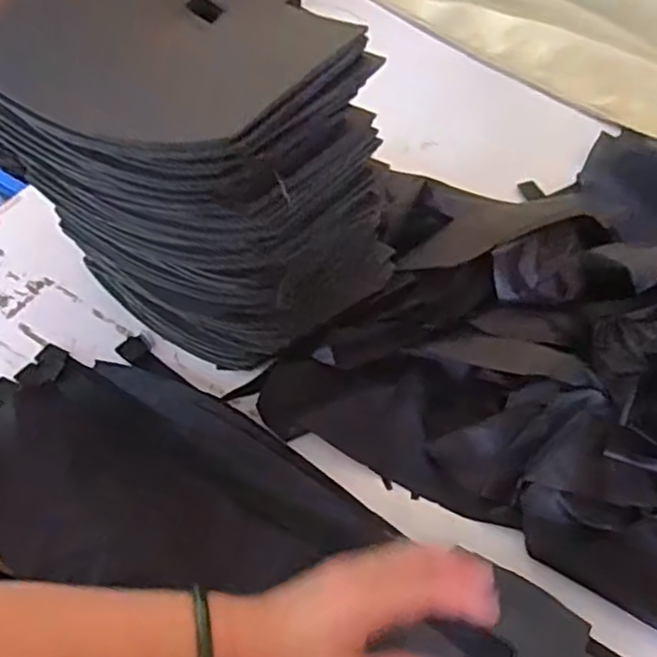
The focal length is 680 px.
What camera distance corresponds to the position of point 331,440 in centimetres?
57.3

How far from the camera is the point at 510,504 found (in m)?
0.55

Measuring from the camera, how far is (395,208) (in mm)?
652

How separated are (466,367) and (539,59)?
504 mm

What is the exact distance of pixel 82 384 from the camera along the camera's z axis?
22.88 inches

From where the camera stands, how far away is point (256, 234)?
496mm

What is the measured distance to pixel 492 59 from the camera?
35.12 inches

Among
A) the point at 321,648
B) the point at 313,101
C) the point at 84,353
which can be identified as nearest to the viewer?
the point at 321,648

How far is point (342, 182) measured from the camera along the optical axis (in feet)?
1.74

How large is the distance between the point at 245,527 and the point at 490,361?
25.2cm

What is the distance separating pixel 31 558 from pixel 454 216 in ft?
1.53

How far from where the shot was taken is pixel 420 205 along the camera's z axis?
25.95 inches

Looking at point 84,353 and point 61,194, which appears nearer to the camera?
point 61,194

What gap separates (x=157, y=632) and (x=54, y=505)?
14.0cm

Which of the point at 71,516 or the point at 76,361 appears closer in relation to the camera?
the point at 71,516

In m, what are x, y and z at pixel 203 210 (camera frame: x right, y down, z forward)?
(-0.085, -0.079, 0.471)

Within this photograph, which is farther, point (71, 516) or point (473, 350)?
point (473, 350)

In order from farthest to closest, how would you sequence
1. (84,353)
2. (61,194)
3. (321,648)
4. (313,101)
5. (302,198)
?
(84,353), (61,194), (302,198), (313,101), (321,648)

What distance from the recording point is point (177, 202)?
1.548ft

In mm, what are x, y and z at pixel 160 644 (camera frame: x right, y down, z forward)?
(-95, 179, 374)

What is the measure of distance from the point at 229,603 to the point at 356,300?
0.30 metres

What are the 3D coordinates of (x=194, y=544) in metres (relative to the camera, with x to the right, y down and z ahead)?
(-0.098, 0.159, 0.490)

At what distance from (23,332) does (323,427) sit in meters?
0.29
